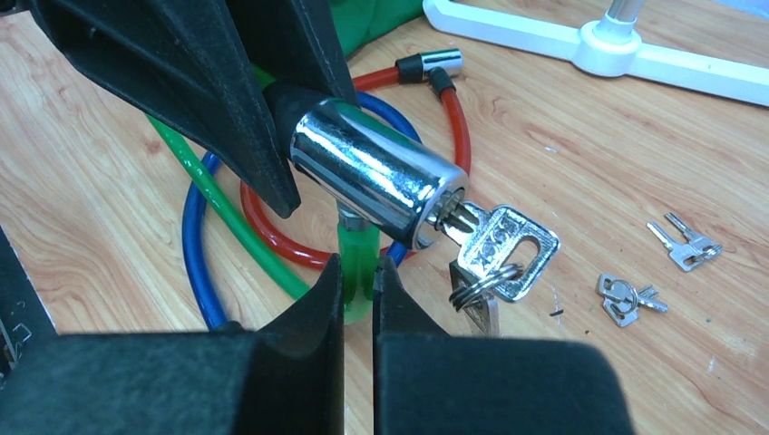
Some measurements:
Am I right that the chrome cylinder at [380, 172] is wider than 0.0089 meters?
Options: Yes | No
Yes
